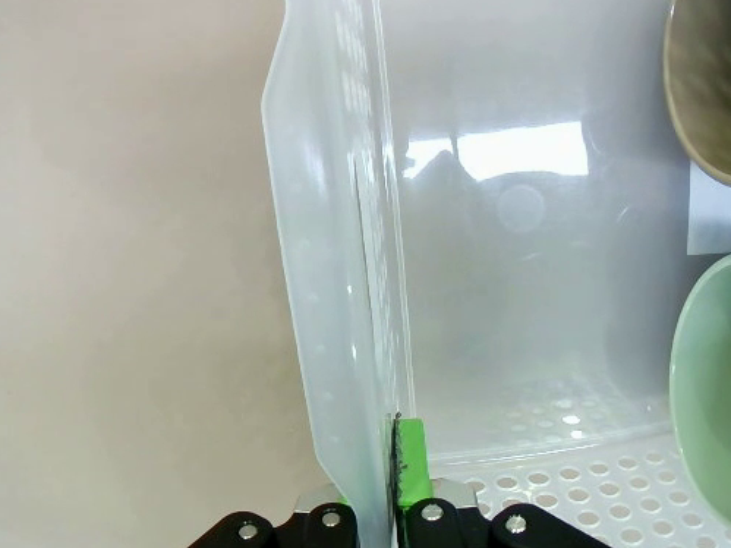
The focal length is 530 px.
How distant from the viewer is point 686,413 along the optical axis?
17.6cm

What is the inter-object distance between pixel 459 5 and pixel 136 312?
170mm

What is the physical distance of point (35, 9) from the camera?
0.557 ft

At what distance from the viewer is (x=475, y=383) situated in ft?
0.666

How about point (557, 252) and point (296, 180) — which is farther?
point (557, 252)

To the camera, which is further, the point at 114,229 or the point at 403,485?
the point at 114,229

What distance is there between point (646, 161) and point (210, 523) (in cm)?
25.2

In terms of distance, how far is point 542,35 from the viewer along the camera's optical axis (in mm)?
164

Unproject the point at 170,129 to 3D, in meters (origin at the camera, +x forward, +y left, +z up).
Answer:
(0.181, 0.071, 0.053)

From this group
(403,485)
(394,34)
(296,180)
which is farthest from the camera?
(394,34)

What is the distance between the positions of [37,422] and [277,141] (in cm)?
24.0

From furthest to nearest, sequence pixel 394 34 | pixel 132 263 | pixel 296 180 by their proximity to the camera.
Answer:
pixel 132 263, pixel 394 34, pixel 296 180

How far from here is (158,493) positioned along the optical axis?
0.232 m

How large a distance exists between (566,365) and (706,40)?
13.8 centimetres

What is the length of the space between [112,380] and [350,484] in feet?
0.532

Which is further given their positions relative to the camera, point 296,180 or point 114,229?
point 114,229

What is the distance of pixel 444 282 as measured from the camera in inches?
7.55

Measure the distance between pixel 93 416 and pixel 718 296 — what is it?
0.900ft

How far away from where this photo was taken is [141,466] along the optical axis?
9.02 inches

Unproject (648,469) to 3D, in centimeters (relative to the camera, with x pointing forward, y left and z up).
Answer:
(19.3, -12.0, -8.2)

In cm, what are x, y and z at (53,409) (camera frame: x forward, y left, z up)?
(22.7, 15.6, -6.6)

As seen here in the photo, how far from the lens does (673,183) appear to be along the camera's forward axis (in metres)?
0.175

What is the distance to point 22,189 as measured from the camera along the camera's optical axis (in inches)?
7.65
